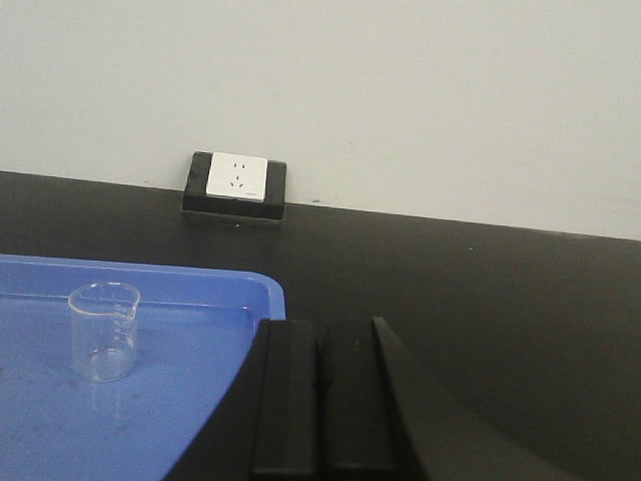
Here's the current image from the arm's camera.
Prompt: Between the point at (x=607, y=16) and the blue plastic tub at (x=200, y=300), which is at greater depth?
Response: The point at (x=607, y=16)

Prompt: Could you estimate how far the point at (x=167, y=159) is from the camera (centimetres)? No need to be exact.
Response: 77 centimetres

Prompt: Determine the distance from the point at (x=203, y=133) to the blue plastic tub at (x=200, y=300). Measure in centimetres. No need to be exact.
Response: 36 centimetres

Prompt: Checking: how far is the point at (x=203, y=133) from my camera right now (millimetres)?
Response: 764 millimetres

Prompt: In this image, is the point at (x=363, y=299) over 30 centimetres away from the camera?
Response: Yes

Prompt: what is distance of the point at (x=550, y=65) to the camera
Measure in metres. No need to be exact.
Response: 0.76 metres

